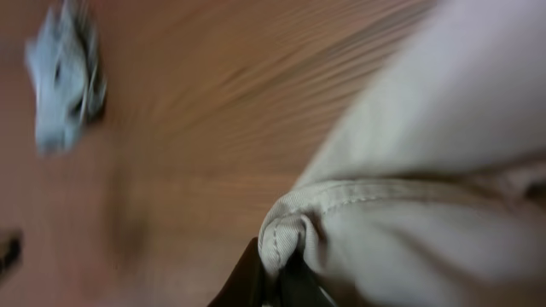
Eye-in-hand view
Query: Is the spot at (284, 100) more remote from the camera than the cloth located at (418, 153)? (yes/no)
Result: yes
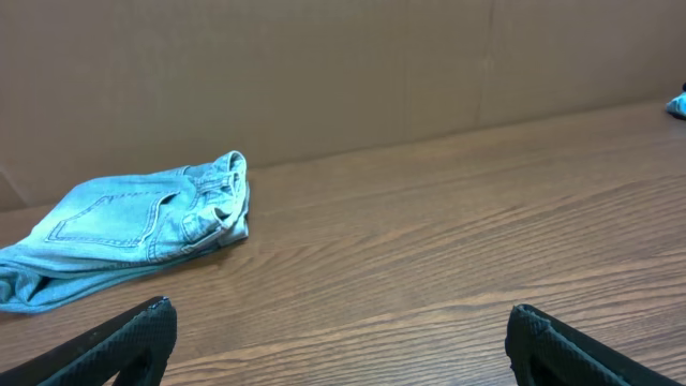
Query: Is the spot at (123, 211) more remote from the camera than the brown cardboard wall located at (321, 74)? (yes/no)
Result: no
